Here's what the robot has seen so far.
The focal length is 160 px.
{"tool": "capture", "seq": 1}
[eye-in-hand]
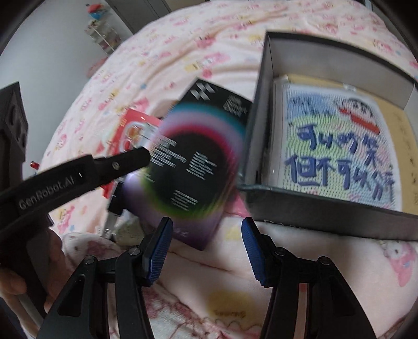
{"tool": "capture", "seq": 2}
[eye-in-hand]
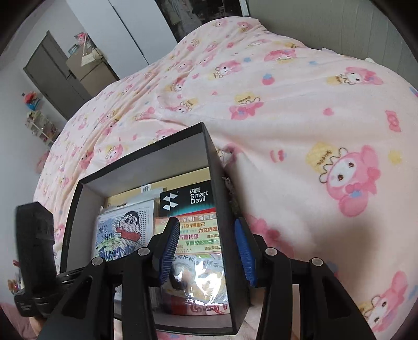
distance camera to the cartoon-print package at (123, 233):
23 cm.
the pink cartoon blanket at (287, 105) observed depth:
21 cm.
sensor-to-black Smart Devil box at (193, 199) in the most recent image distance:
22 cm.
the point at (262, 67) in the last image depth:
30 cm.
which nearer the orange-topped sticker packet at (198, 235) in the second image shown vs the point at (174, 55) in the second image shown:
The orange-topped sticker packet at (198, 235) in the second image shown.
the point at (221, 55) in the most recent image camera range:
42 cm.
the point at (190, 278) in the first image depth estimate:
14 cm.
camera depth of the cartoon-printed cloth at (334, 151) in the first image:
12 cm.
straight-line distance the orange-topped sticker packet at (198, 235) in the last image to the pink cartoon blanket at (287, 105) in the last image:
23 cm.
